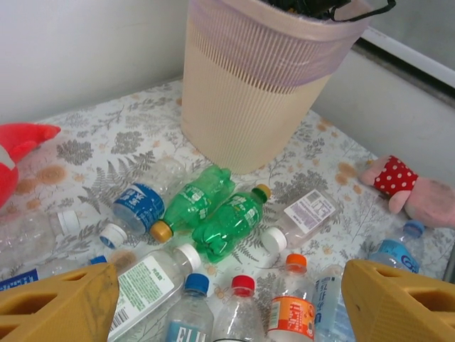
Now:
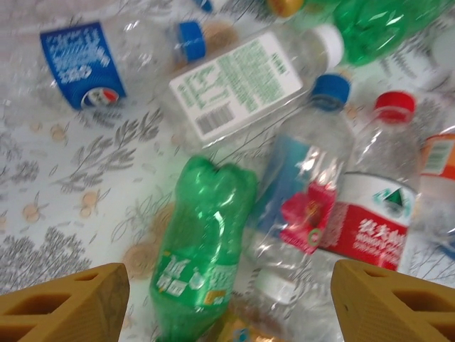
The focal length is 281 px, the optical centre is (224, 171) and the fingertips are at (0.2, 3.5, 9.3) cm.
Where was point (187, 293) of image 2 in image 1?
out of view
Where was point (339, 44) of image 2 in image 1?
[196, 254]
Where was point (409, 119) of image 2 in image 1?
[252, 293]
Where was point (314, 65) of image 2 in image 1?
[180, 271]
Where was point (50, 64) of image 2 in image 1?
out of view
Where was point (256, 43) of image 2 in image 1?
[141, 264]
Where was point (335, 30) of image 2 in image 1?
[192, 246]
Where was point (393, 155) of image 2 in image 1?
[244, 321]
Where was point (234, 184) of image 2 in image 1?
out of view
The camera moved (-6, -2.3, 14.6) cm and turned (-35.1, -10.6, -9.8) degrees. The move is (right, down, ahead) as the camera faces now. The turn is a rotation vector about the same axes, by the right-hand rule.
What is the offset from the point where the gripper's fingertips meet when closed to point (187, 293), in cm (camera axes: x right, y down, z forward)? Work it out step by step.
Same point in image 1: out of view, so can't triangulate
Estimated depth ≈ 18.4 cm
Right of the camera = (x − centre x) × depth / focal length = (187 − 224) × 18.4 / 281 = -2.4 cm
Down from the camera = (y − centre y) × depth / focal length = (293 − 171) × 18.4 / 281 = 8.0 cm
From the fingertips = (right, down, depth) − fingertips = (-2.4, 8.0, 18.4) − (0.2, 3.5, 9.3) = (-2.6, 4.5, 9.1) cm
Would the fingertips close on that exact spot? no
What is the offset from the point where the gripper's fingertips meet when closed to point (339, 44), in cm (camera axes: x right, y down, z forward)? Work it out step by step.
Same point in image 1: (196, 254)
Lens distortion: small
With the camera's turn undone = (196, 254) rotated by (35.1, 10.6, 9.8) degrees = (251, 75)
Parallax in x = 251 − 339 = -88 px
Pixels from centre = 251 − 224 = 27 px
Depth = (focal length × move right − pixels from centre × move ahead) / parallax = (281 × (-6) − 27 × 14.6) / (-88) = (-1686 − 394.2) / (-88) = -2080.2 / (-88) = 23.6 cm
Right of the camera = (x − centre x) × depth / focal length = (339 − 224) × 23.6 / 281 = 9.7 cm
Down from the camera = (y − centre y) × depth / focal length = (44 − 171) × 23.6 / 281 = -10.7 cm
From the fingertips = (right, down, depth) − fingertips = (9.7, -10.7, 23.6) − (0.2, 3.5, 9.3) = (9.5, -14.2, 14.3) cm
Would the fingertips close on that exact spot? no
